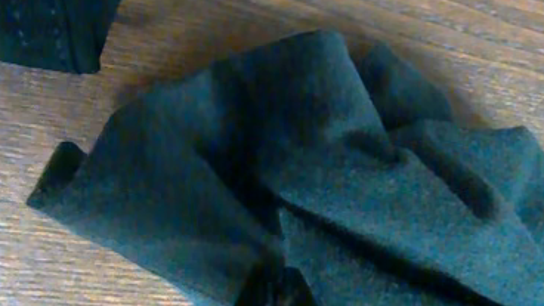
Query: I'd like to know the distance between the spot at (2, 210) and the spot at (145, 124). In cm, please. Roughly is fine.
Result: Around 4cm.
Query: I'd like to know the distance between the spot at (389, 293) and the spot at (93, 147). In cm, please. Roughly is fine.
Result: Around 9cm.
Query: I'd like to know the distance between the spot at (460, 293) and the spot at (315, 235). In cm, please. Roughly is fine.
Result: Around 5cm.
